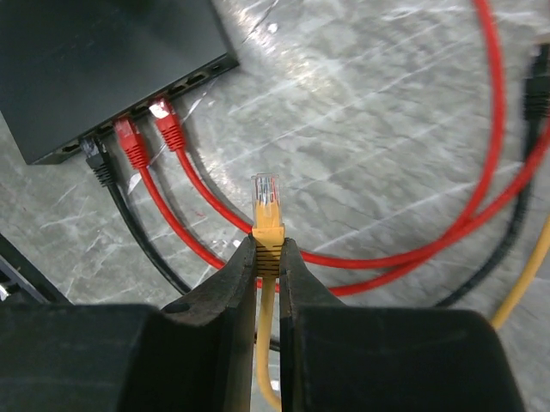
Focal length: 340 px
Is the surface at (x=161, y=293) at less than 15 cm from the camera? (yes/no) no
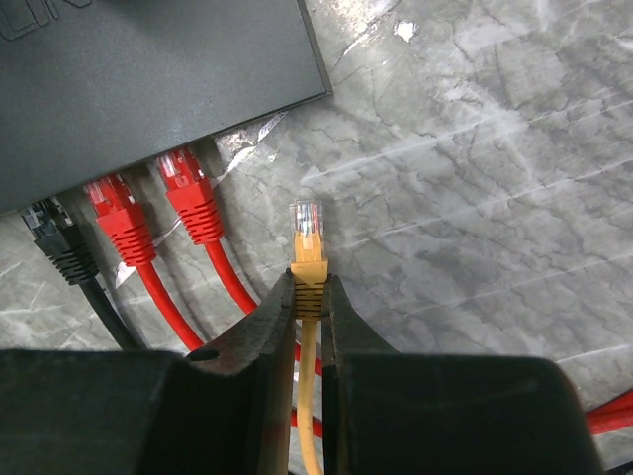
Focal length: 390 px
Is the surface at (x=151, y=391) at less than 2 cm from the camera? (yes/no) no
